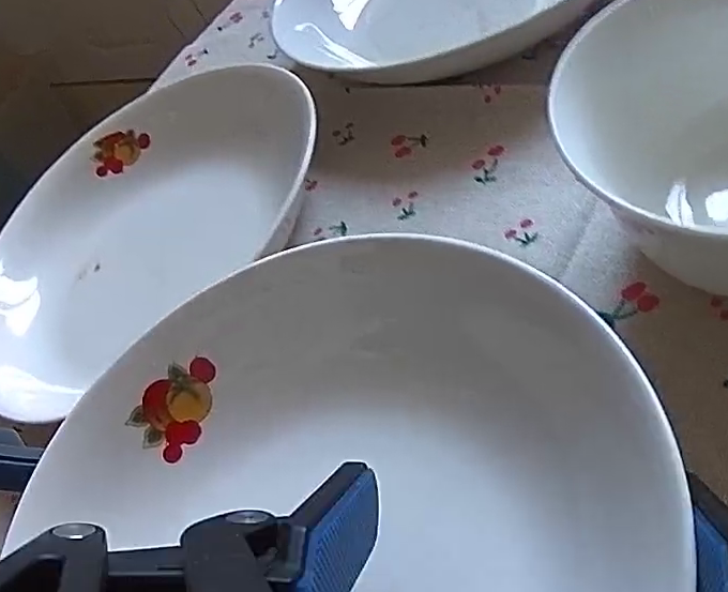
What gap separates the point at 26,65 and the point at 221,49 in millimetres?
1516

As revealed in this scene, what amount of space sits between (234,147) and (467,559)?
0.811 feet

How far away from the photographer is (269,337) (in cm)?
19.6

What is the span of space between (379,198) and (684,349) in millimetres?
135

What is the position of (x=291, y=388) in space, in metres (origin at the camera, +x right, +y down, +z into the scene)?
(-0.018, 0.022, 0.195)

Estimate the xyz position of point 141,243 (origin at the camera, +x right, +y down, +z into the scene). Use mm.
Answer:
(-100, -23, 348)

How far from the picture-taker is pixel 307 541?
0.329 ft

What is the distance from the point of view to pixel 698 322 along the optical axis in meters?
0.208

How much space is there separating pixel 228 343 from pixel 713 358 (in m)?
0.127

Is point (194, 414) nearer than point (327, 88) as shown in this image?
Yes

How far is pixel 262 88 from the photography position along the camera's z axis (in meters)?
0.332

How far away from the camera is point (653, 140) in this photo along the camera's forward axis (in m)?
0.232

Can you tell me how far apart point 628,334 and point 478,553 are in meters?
0.094

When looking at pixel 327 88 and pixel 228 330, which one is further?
pixel 327 88

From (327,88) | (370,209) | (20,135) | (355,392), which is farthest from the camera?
(20,135)

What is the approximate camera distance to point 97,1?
1.361m

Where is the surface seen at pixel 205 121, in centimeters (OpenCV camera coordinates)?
(-7.6, -8.0, 36.3)

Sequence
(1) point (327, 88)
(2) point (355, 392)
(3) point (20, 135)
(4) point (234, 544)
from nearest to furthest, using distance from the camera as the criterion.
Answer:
(4) point (234, 544), (2) point (355, 392), (1) point (327, 88), (3) point (20, 135)

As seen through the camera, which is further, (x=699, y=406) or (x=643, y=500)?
(x=699, y=406)

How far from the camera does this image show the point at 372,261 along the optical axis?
18.0 centimetres

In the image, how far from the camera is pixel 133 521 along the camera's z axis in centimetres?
19.3

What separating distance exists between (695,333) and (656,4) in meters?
0.101

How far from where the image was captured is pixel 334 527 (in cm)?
11.0
